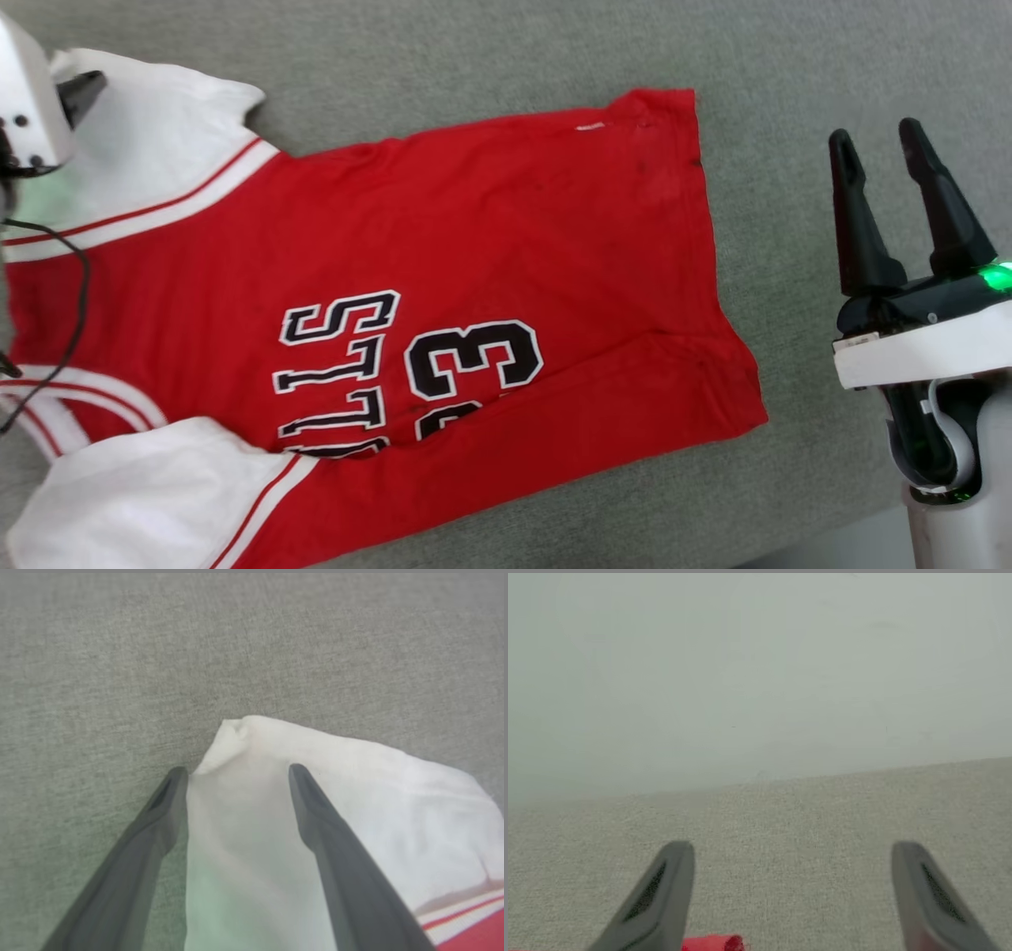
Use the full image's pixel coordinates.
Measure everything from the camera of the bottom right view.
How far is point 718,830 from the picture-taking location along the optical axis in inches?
13.38

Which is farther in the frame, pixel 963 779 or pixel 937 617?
pixel 937 617

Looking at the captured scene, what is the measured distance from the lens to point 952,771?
1.281 feet

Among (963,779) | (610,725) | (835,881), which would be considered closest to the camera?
(835,881)

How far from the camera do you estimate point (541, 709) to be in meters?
0.564

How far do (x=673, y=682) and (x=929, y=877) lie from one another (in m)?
0.484

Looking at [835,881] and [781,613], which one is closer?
[835,881]

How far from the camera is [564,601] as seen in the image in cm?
51.3

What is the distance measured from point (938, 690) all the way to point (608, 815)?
36.7cm

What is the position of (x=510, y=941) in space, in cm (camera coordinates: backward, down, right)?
(-26.6, 9.8, -13.7)

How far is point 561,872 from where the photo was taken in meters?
0.317

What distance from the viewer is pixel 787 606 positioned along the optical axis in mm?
508

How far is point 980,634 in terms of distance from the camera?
514 millimetres

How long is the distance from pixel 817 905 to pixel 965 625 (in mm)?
375

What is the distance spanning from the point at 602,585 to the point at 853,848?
0.366m

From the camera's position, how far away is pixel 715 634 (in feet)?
1.715

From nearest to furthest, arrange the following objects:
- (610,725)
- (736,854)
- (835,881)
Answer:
(835,881) → (736,854) → (610,725)

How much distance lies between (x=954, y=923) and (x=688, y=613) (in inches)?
18.86

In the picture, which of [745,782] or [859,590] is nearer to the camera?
[859,590]

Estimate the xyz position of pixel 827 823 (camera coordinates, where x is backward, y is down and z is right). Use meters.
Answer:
(-0.330, 0.041, 0.045)

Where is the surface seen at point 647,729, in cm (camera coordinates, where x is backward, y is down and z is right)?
(-57.2, -3.5, -12.6)

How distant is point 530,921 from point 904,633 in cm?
42.7

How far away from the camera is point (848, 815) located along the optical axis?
33.7 cm
